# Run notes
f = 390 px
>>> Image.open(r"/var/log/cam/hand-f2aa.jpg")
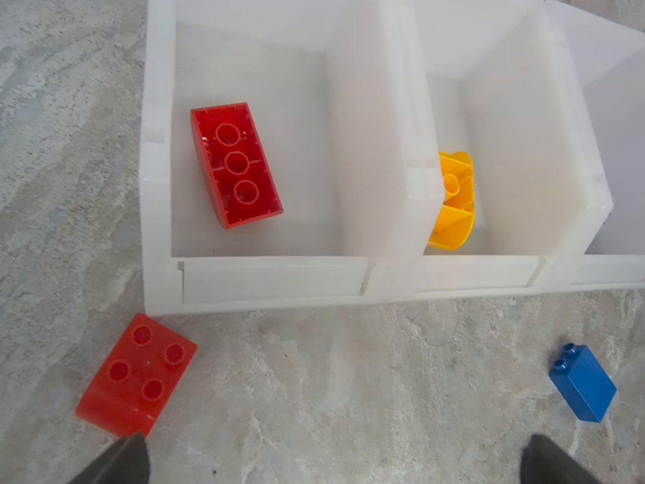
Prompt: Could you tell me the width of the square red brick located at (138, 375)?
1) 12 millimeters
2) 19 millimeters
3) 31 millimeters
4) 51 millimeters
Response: 3) 31 millimeters

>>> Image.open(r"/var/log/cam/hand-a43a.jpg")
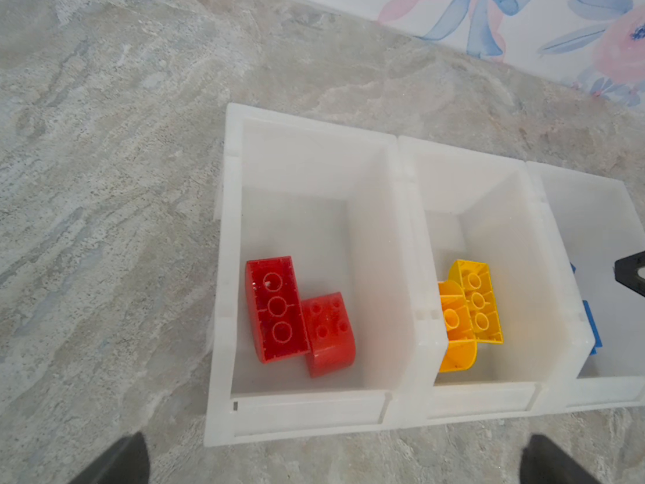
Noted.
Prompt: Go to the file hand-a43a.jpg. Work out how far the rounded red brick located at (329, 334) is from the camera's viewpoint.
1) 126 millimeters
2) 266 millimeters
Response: 2) 266 millimeters

